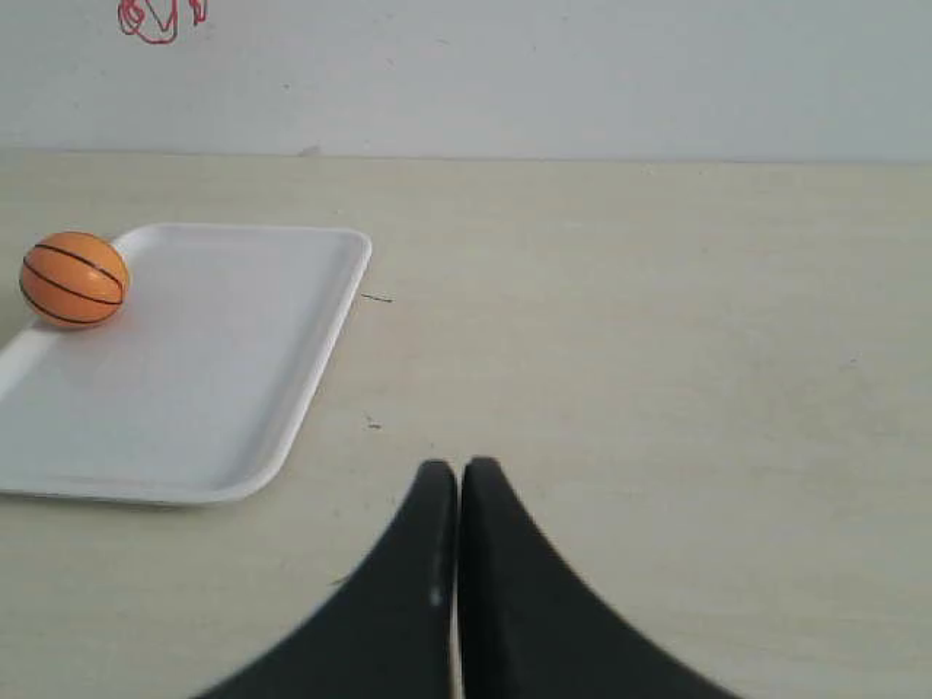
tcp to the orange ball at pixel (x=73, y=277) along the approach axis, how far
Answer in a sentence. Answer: Measured along the approach axis, the fingertips are short of the orange ball at pixel (x=73, y=277) by 32 centimetres.
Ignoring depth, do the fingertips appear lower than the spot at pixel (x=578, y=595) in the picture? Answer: No.
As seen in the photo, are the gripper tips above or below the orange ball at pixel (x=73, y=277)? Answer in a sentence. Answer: The gripper tips appear below the orange ball at pixel (x=73, y=277) in the photo.
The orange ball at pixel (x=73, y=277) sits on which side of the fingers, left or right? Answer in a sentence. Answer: To grasp the orange ball at pixel (x=73, y=277), the jaws have to slide left.
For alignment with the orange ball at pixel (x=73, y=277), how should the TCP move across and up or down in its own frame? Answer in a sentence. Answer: To line the gripper up with the orange ball at pixel (x=73, y=277) in its own frame, it should move 23 centimetres left and 6 centimetres down.
